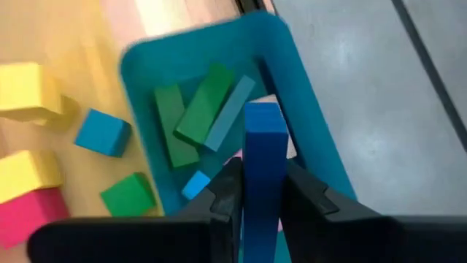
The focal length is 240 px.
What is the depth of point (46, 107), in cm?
15.7
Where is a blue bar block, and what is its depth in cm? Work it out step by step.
Pixel: (266, 136)
Edges: (244, 182), (282, 183)
Apparent size = √((282 - 244)² + (183 - 182)²) = 38 px
Actual size ≈ 1.3 cm
Depth = focal length × actual size / apparent size = 240 × 1.3 / 38 = 8.2 cm
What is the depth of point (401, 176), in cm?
116.9
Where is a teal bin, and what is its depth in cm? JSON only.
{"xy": [246, 43], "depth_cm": 20.7}
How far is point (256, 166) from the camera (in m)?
0.079
